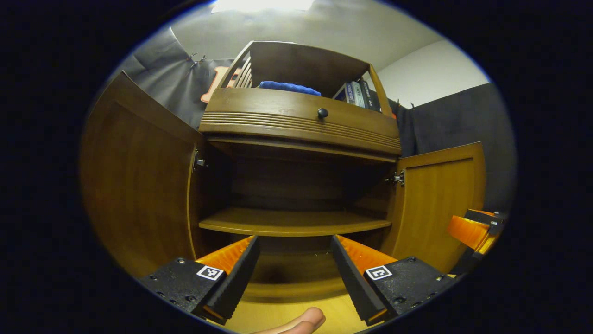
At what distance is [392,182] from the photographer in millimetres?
376

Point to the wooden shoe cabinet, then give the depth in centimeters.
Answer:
(296, 125), 30.3 centimeters

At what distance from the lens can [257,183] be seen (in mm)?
593

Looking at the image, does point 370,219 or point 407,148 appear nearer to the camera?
point 370,219

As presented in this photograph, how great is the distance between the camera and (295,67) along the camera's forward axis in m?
0.56

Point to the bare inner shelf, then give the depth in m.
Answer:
[292, 222], 0.373 m

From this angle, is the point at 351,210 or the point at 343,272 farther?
the point at 351,210

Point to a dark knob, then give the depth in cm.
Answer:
(322, 112), 30.4 cm

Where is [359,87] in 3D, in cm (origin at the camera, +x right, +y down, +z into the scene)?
(27.9, -41.0, 51.7)

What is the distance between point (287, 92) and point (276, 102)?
51mm

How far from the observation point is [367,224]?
355 mm

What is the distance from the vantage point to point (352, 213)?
1.752 feet

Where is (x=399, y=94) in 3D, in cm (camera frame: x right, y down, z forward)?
(118.0, -97.6, 116.7)

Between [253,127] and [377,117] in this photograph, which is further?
[377,117]

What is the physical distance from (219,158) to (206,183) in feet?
0.39

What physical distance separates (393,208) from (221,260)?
0.44 meters

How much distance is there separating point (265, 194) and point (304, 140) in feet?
1.21

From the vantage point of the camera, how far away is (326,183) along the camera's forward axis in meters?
0.66

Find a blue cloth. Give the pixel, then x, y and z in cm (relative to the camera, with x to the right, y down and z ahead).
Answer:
(289, 86), at (-1.7, -25.6, 34.5)

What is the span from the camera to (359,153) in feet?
1.12

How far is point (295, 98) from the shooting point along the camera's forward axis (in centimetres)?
31.9
